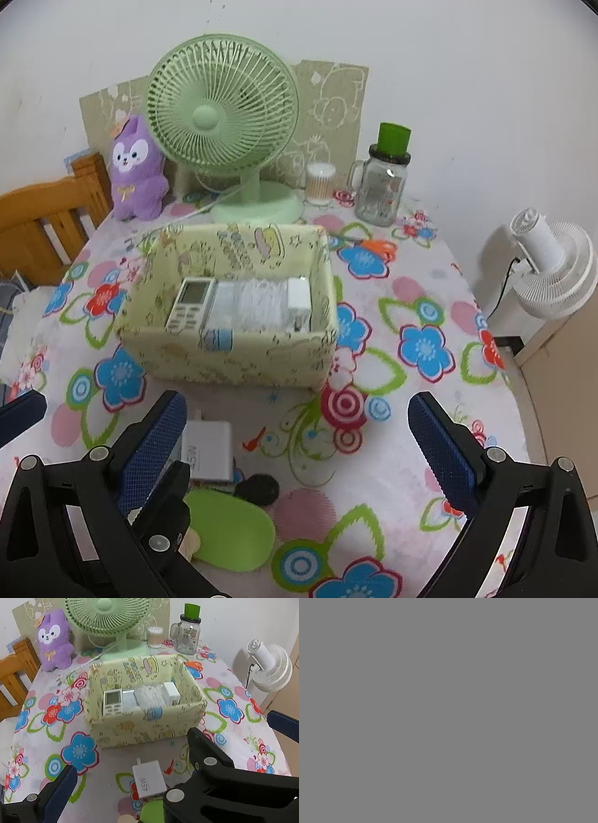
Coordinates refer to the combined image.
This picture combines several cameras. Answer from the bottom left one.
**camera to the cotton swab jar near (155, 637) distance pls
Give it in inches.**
18.6 inches.

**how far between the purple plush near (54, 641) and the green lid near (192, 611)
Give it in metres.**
0.453 metres.

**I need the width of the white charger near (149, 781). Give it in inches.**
1.9 inches.

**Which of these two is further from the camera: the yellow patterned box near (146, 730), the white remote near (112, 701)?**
The white remote.

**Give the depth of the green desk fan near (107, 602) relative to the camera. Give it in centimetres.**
24.4 centimetres.

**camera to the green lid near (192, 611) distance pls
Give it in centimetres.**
34.7 centimetres.

